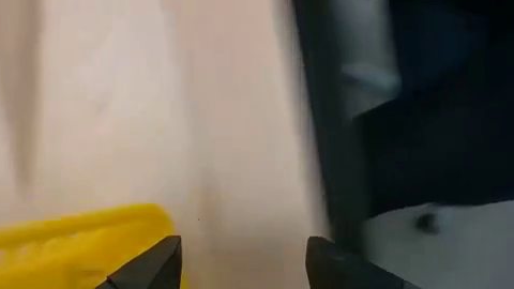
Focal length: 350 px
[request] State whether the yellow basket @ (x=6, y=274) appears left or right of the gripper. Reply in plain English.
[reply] With the gripper as reference, the yellow basket @ (x=6, y=274) sits to the left.
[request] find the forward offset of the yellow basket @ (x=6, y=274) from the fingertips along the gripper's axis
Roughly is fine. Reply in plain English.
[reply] Moving straight along its axis, the tool tip reaches the level of the yellow basket @ (x=6, y=274) after 2 cm.
